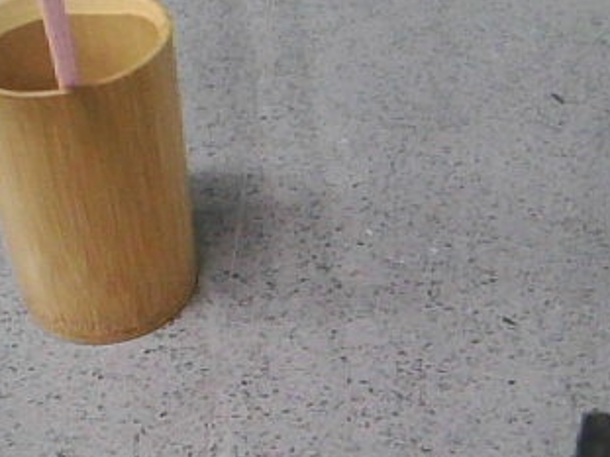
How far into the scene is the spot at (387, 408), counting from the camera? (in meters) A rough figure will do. Roughly 0.38 meters from the viewpoint.
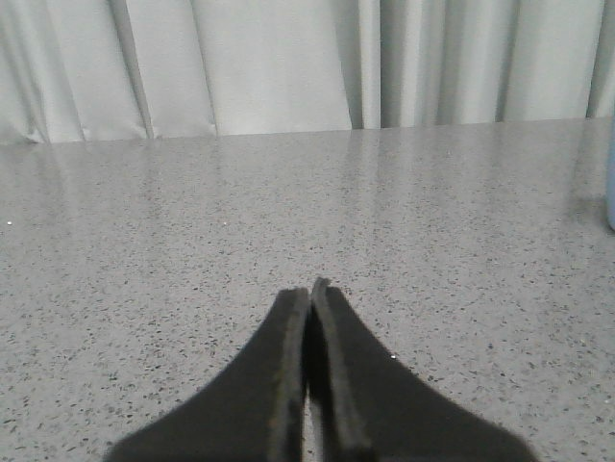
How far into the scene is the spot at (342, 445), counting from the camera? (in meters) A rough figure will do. Roughly 0.06 meters from the viewpoint.
